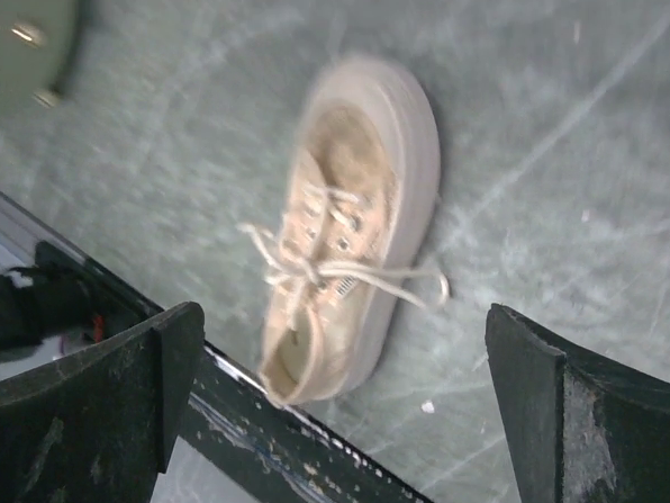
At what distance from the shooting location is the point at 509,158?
31.1 cm

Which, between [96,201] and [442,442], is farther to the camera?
[96,201]

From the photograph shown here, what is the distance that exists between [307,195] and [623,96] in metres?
0.204

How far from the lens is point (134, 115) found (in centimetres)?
49.6

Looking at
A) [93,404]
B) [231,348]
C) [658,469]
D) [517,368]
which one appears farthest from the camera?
[231,348]

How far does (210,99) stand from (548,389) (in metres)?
0.410

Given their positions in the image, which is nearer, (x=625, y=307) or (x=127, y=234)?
(x=625, y=307)

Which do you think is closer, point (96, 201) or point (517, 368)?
point (517, 368)

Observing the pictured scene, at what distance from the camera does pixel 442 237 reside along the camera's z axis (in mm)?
344

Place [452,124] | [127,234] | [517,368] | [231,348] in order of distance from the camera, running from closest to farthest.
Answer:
[517,368], [452,124], [231,348], [127,234]

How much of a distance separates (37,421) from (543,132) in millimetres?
300

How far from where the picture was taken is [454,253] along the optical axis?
341 millimetres

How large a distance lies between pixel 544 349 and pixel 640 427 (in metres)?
0.035

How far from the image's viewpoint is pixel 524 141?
11.99 inches

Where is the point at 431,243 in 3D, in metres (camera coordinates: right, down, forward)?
(0.070, -0.006, 0.349)

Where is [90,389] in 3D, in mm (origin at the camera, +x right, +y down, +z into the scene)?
(-45, 25, 92)

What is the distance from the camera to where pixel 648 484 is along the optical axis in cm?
6.3

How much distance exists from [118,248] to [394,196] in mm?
359

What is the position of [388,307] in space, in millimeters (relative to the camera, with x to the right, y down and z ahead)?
(40, 41, 356)

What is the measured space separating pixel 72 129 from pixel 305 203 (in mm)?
358

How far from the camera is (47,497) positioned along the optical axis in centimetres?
7.9

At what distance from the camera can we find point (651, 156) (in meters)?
0.269

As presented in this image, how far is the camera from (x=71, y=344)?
1.886ft
